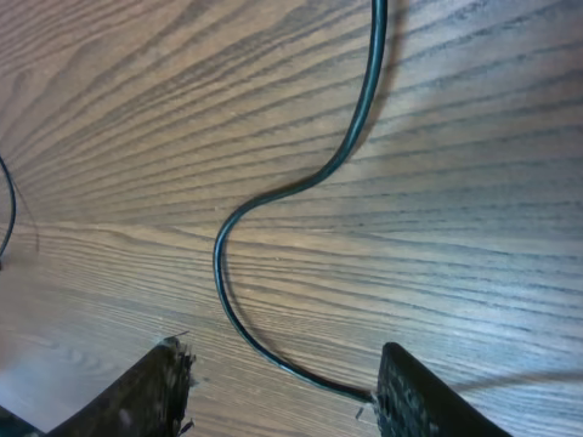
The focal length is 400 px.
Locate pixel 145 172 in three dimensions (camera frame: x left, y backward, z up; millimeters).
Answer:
(95, -254, 29)

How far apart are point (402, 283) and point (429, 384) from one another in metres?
0.12

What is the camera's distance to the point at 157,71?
0.700 feet

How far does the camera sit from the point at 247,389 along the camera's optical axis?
299mm

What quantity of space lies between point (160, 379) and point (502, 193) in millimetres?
137

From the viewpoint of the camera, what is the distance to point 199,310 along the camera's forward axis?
0.943 ft

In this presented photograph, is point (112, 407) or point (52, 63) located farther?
point (52, 63)

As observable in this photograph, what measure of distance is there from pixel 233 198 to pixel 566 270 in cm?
16.0

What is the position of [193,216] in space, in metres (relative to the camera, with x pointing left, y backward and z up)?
(0.061, -0.247, 0.001)

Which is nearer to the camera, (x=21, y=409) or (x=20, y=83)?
(x=20, y=83)

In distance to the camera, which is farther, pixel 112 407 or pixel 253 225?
pixel 253 225

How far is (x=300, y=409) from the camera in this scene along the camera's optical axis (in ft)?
0.90

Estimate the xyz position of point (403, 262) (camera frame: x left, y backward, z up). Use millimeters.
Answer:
(-53, -185, -21)

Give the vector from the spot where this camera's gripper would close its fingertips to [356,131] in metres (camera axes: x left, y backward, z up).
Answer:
(-0.027, -0.067, 0.070)

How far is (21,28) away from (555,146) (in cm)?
31.5

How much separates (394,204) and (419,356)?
0.09 m

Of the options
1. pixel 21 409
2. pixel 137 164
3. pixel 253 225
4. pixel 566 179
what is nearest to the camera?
pixel 566 179

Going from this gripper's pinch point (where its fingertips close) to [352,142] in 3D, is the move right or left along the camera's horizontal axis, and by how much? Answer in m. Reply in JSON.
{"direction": "right", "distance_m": 0.026}

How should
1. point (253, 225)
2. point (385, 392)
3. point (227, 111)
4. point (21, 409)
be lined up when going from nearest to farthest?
point (385, 392) → point (227, 111) → point (253, 225) → point (21, 409)

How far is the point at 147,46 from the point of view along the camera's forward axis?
0.687 feet

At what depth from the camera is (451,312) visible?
0.602ft

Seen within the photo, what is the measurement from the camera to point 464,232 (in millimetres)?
165

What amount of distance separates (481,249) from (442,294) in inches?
1.18

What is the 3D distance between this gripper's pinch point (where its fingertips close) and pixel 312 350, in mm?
156

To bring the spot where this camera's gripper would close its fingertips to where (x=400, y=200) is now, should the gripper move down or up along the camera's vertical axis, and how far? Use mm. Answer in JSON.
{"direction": "up", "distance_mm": 42}

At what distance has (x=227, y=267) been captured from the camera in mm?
251

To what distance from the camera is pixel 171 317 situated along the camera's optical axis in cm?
31.1
